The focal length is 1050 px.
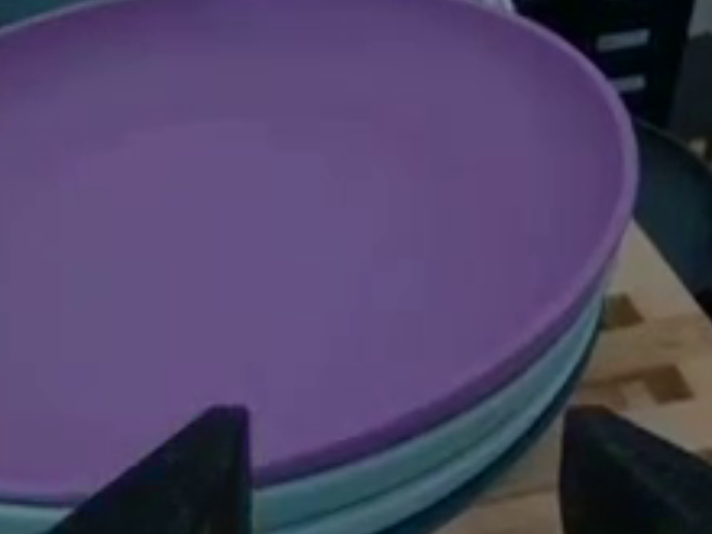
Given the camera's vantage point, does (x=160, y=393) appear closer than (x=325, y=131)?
Yes

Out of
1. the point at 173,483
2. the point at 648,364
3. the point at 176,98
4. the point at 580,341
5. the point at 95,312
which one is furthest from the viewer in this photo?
the point at 176,98

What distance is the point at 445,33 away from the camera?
28.7 cm

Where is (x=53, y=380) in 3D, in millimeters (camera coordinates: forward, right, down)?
(222, -65, 24)

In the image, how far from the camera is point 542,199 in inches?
9.29

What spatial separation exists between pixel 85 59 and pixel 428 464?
0.19 meters

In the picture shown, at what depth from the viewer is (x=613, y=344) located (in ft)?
0.91

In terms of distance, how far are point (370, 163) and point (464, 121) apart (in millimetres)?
26

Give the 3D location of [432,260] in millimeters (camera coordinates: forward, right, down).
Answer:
(242, 17, -1)

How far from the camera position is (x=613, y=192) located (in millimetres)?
215

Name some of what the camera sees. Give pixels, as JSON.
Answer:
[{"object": "pale blue-white plate", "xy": [270, 506]}]

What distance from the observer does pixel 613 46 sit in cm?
87.8

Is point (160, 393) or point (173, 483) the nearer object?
point (173, 483)

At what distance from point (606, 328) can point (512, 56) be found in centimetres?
7.6

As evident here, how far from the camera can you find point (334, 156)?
280mm

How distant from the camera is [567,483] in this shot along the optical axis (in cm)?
10.4

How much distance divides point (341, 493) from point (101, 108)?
17.0cm

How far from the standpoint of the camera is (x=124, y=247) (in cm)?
25.8
